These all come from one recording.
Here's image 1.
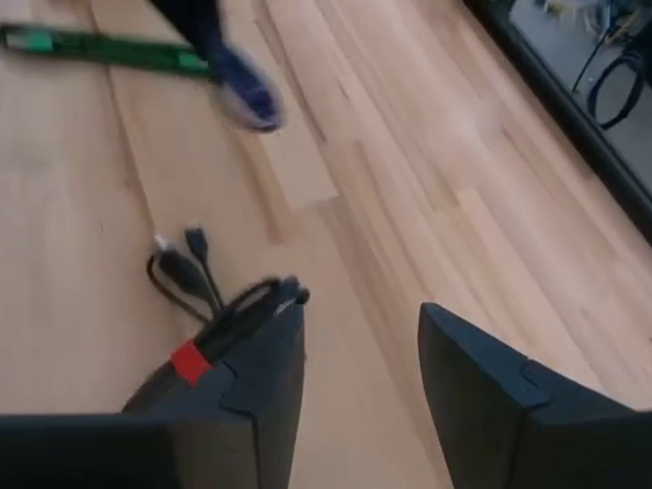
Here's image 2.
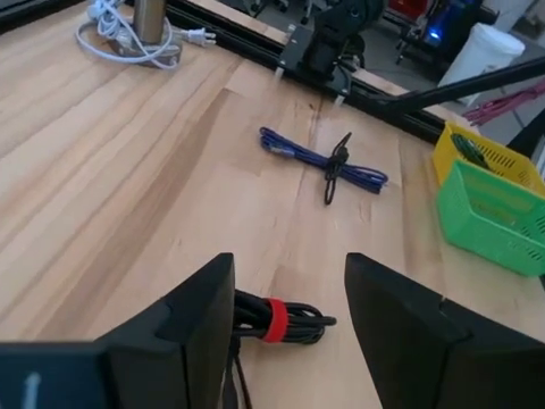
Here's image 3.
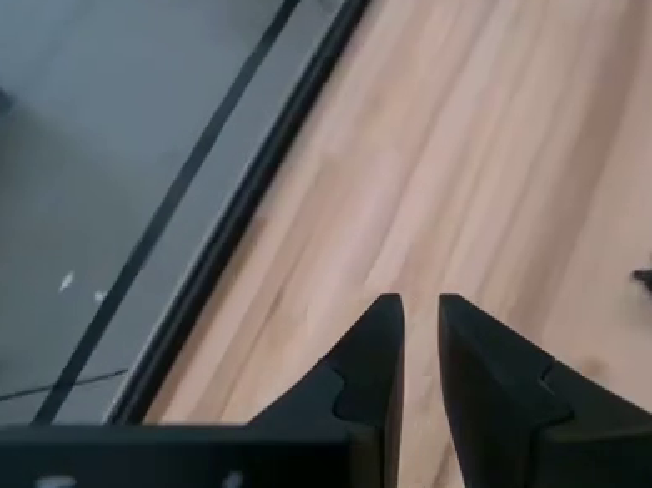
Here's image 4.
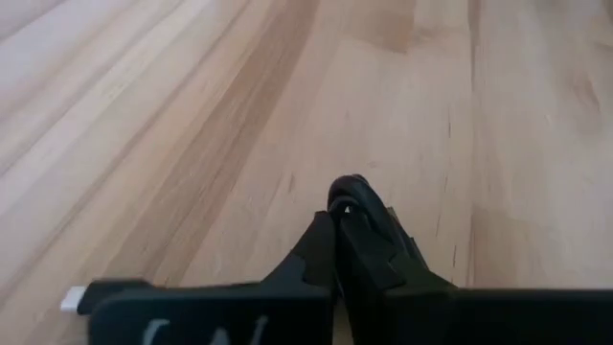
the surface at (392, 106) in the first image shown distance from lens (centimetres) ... 40
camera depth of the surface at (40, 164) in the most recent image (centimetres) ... 13
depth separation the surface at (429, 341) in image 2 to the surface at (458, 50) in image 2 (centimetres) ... 361
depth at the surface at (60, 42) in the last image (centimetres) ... 17
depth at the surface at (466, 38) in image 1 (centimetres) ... 47
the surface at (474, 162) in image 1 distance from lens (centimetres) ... 38
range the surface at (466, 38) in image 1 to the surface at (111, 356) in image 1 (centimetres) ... 45
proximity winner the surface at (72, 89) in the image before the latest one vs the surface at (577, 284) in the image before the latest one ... surface at (577, 284) in the image before the latest one
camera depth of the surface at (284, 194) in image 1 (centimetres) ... 33
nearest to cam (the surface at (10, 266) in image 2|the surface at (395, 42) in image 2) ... surface at (10, 266) in image 2
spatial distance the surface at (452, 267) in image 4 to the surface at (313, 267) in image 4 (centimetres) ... 9
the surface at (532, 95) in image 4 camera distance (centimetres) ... 21
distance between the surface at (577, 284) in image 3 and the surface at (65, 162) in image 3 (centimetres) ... 214
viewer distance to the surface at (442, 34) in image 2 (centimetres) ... 365
